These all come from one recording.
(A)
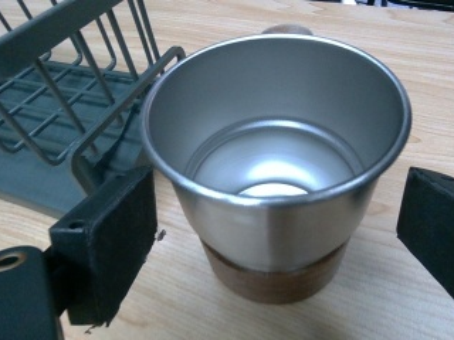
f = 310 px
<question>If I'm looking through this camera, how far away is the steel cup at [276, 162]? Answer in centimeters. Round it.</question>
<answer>14cm.</answer>
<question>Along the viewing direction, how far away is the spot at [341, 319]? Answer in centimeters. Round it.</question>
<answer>12cm.</answer>
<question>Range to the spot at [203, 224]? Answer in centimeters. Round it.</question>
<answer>9cm.</answer>
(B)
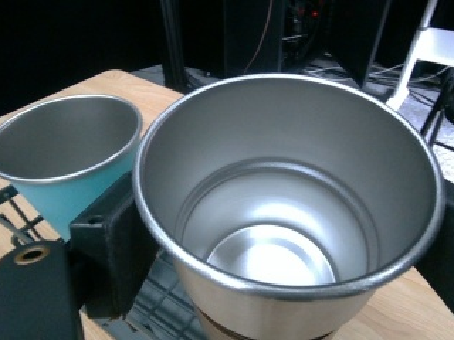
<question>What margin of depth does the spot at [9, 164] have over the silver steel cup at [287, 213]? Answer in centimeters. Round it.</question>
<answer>6cm.</answer>
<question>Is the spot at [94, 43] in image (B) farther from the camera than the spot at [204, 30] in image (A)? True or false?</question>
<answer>True.</answer>
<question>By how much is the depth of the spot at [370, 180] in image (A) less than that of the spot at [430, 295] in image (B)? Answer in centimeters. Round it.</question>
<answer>19cm.</answer>
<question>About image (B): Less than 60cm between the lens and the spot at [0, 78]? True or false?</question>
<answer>False.</answer>
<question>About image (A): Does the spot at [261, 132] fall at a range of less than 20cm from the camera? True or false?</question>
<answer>True.</answer>
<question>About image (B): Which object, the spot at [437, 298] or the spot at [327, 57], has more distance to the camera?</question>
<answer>The spot at [327, 57].</answer>
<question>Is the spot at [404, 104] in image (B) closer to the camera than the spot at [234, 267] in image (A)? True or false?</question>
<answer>False.</answer>
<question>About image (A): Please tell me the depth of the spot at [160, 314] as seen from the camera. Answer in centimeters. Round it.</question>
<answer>14cm.</answer>
